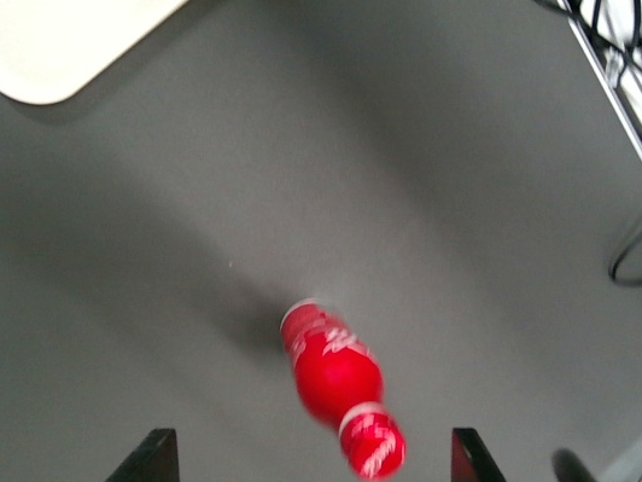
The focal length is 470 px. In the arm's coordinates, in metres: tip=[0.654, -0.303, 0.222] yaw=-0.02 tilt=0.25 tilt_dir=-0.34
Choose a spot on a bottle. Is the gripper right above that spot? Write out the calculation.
Bottle: at (339, 383)
Spot straight below the gripper: (262, 291)
Offset right in the image ≈ 0.024 m
Offset up in the image ≈ -0.013 m
Image right, in the arm's axes = (cos(yaw), sin(yaw)) = (cos(-0.02), sin(-0.02)) = (1.000, -0.020)
Image up, in the arm's axes = (-sin(yaw), cos(yaw)) = (0.020, 1.000)
Move = offset right × image right + offset up × image up = 0.024 × (1.000, -0.020) + (-0.013) × (0.020, 1.000) = (0.024, -0.013) m
New position = tip + move = (0.654, -0.303) + (0.024, -0.013) = (0.678, -0.316) m
Length of the move = √(0.024² + (-0.013)²) = 0.027 m
Lined up (within 0.02 m)? 0.027 ≥ 0.02, so no
